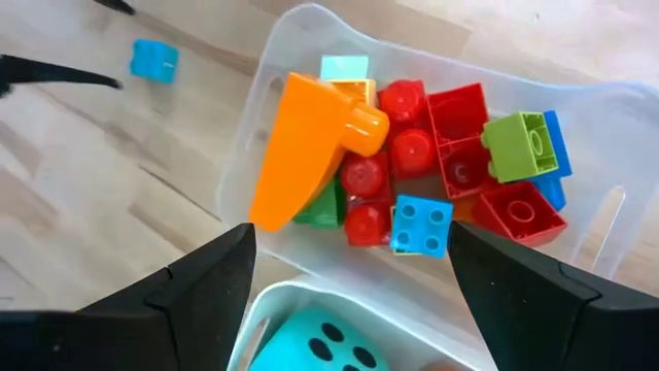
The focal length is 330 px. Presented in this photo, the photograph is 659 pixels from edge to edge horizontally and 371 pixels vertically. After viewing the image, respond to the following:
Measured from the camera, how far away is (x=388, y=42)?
0.25 metres

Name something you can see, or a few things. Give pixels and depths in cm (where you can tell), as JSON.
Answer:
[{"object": "orange wedge", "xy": [299, 144], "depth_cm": 18.9}, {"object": "clear tub", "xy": [278, 62]}]

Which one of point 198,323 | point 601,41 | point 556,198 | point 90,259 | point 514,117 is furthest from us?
point 90,259

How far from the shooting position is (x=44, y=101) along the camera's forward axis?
1.154 feet

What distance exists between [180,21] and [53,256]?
10.83 inches

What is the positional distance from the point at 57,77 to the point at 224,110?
120 millimetres

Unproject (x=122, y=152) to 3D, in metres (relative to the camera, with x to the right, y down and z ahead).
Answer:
(-0.200, -0.032, 0.322)

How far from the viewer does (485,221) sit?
0.19 meters

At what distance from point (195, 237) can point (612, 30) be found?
1.126 ft

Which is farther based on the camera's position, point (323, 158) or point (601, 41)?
point (601, 41)

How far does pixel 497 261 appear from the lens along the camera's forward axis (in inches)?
3.17

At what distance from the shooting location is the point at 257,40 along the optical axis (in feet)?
0.92

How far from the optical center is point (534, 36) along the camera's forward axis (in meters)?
0.22

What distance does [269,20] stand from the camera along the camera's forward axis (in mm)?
278

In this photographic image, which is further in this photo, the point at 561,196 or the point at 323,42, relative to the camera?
the point at 323,42

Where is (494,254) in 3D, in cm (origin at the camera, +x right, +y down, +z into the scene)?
(4.1, 1.7, 8.2)

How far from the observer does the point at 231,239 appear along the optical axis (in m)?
0.09

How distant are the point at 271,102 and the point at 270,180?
10.4 cm
